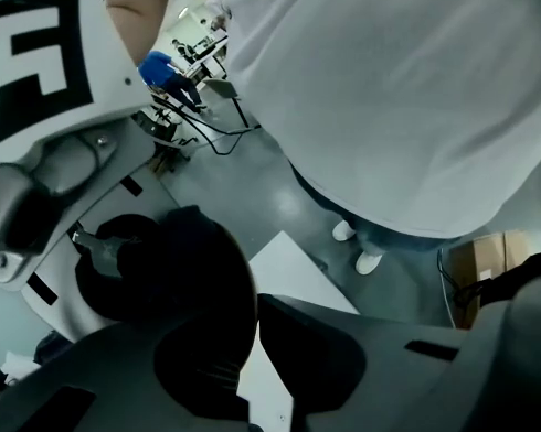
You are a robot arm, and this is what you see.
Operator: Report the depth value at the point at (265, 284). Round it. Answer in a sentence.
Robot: Relative to the camera, the point at (265, 284) sits at a depth of 0.3 metres.
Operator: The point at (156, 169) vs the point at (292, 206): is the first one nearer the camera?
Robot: No.
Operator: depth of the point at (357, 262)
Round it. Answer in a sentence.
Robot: In camera coordinates, the point at (357, 262) has a depth of 1.0 metres.
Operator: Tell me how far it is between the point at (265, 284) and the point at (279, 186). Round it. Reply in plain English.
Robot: Straight-line distance, the point at (265, 284) to the point at (279, 186): 1.2 metres.
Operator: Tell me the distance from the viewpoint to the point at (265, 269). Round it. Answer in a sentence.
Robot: Measured from the camera, the point at (265, 269) is 0.4 metres away.
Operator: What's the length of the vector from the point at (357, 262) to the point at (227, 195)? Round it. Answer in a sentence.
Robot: The real-world distance between the point at (357, 262) and the point at (227, 195) is approximately 1.3 metres.
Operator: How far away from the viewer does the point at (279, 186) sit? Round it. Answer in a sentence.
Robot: The estimated depth of the point at (279, 186) from the camera is 1.5 metres.
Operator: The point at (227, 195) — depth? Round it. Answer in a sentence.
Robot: The point at (227, 195) sits 1.7 metres from the camera.
